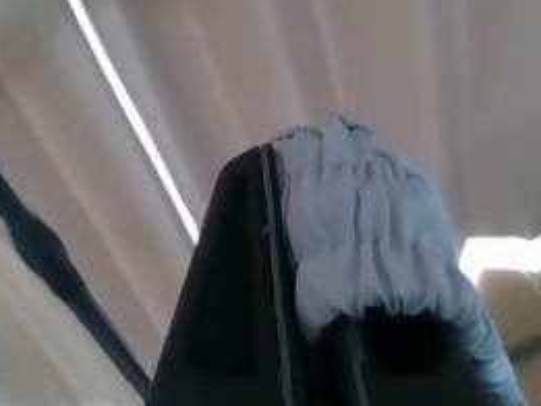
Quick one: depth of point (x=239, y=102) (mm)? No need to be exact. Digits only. 902
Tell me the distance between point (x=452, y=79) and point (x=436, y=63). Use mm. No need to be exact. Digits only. 62
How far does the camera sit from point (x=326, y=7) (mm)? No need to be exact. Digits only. 854
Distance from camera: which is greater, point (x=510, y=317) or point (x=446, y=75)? point (x=510, y=317)
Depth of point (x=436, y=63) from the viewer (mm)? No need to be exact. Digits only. 963
